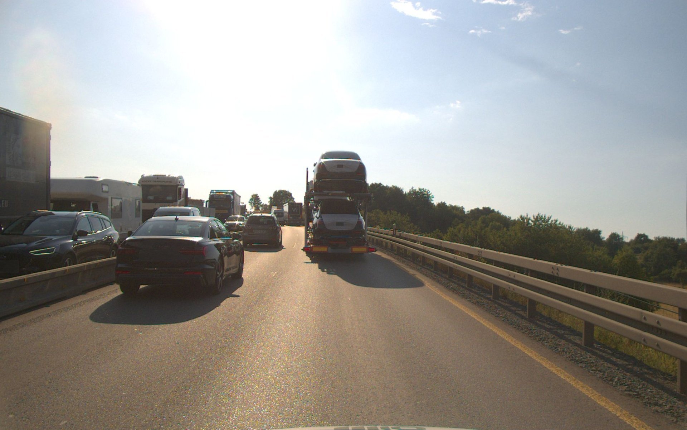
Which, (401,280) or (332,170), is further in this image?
(332,170)

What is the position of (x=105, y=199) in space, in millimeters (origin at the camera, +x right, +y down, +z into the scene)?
(-9493, -463, 22496)

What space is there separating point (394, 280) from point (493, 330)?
624cm

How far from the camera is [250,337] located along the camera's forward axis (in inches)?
284

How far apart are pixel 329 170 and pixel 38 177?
8.79 meters

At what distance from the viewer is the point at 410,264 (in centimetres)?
1861

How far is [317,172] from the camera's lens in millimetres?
19638

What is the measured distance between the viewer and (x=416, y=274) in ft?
50.5

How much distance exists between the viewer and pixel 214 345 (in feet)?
22.4

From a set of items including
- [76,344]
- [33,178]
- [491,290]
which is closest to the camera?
[76,344]

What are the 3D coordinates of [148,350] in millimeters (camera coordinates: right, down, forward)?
(-2272, 1498, 6540)

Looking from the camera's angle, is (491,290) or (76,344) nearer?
(76,344)

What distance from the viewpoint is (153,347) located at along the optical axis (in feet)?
21.6

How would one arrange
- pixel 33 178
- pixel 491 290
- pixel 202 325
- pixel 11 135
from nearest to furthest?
pixel 202 325 < pixel 491 290 < pixel 11 135 < pixel 33 178

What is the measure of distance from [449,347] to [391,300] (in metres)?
3.68

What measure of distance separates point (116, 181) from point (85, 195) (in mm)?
2590

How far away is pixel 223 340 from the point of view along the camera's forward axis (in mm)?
7003

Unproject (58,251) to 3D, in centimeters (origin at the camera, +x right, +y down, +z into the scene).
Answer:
(-593, 78, 1177)

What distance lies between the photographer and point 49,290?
978 centimetres

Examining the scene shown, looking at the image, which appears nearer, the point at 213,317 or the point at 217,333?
the point at 217,333

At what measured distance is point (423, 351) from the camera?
6607mm

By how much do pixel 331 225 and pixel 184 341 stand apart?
41.5 ft

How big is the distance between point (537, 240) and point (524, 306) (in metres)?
71.8
